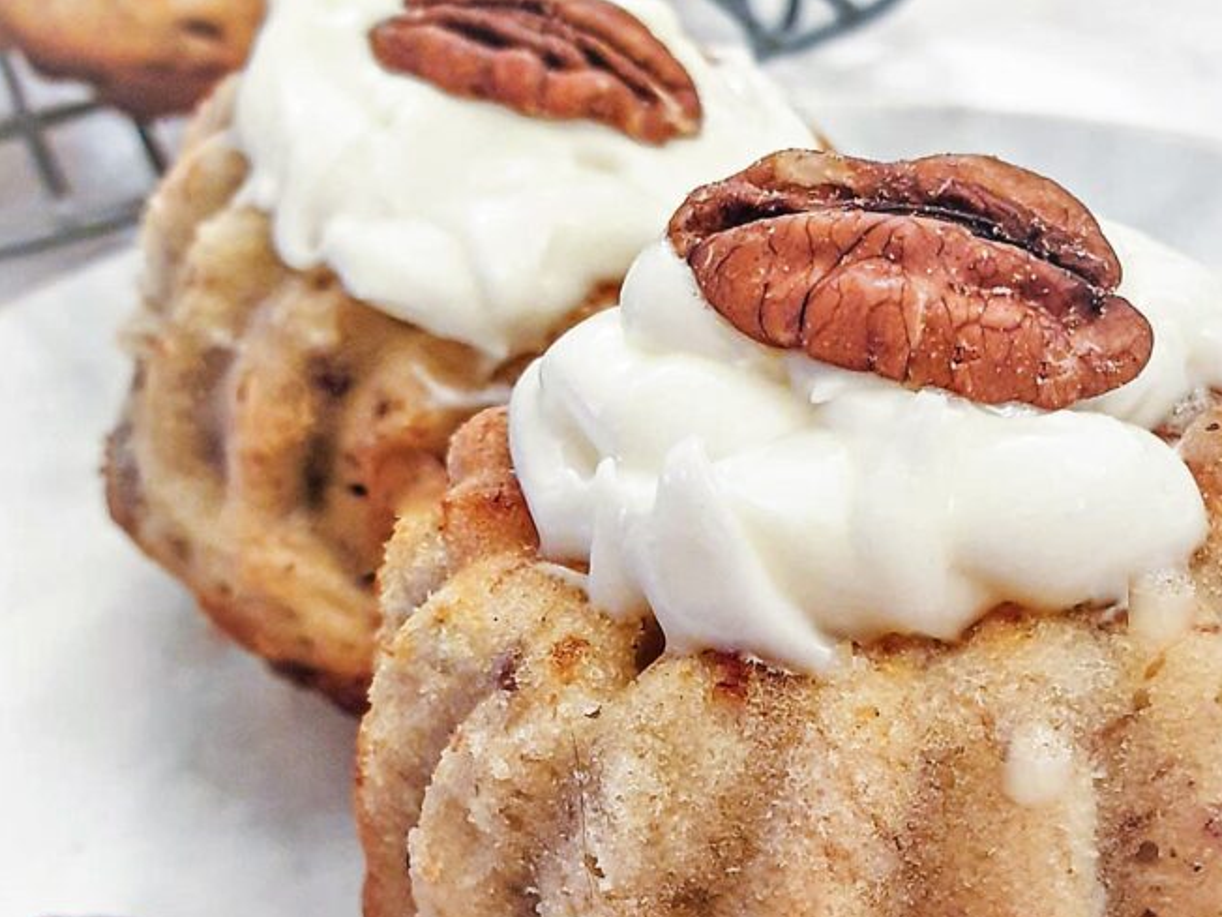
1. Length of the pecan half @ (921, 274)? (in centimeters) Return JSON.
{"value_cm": 2.9}
